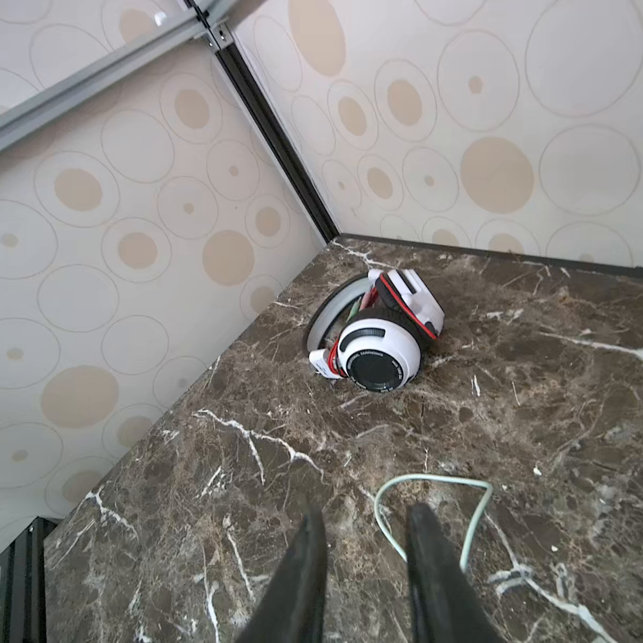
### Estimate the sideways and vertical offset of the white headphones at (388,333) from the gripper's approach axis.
2.6cm right / 10.2cm down

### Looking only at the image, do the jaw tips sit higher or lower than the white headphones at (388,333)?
lower

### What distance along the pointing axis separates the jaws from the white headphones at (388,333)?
approximately 27.7cm

